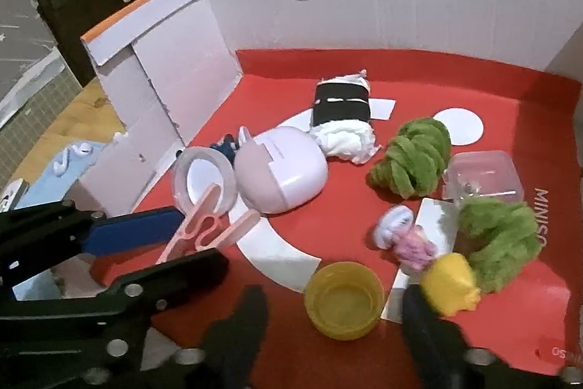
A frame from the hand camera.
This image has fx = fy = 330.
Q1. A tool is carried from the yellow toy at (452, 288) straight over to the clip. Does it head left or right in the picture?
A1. left

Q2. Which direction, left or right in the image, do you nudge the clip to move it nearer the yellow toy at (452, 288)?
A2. right

